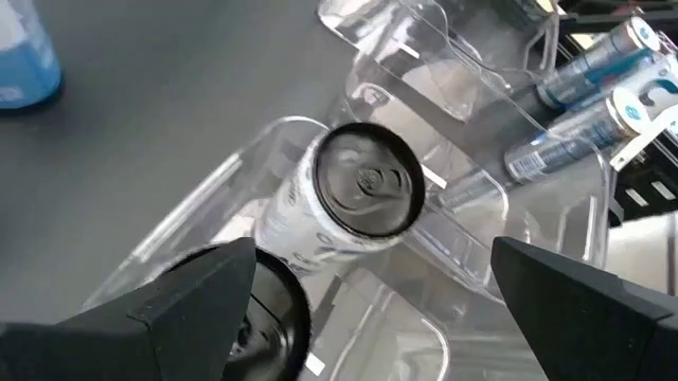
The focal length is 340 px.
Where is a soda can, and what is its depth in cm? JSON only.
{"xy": [342, 211], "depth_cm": 13.2}
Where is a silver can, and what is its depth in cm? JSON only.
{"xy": [620, 52], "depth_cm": 42.9}
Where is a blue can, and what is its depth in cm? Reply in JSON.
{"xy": [29, 64], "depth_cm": 21.4}
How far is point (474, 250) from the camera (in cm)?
36.6
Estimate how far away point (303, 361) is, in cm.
10.6
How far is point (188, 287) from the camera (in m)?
0.074
